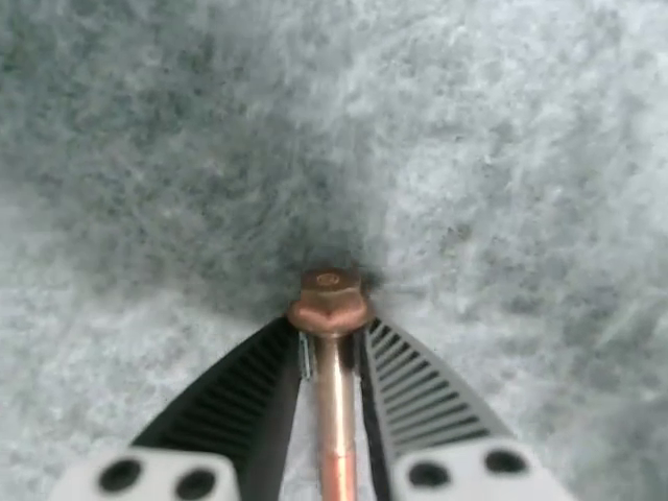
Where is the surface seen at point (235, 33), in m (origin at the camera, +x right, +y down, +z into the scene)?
(-0.021, -0.046, 0.099)

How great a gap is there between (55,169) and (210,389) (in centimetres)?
6.0

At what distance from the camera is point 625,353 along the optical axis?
12.2 cm

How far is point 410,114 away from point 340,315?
47mm

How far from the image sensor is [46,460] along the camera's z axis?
12.7 cm

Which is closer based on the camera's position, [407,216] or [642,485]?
[407,216]

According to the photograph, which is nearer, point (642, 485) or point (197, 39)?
point (197, 39)

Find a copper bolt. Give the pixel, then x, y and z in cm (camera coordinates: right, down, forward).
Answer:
(334, 408), at (0.0, 3.8, 11.4)

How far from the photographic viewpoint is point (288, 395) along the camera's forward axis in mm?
104

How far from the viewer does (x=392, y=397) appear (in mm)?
92

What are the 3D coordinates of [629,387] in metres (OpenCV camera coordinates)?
(0.078, 0.036, 0.125)

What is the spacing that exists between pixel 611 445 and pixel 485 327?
5.2cm

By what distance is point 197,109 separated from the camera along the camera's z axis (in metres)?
0.10

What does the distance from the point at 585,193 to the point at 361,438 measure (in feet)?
0.28

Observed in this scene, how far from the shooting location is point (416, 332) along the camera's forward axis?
119 millimetres

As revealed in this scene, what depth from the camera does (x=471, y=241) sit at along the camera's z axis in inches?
4.45

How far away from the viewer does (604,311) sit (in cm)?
11.9
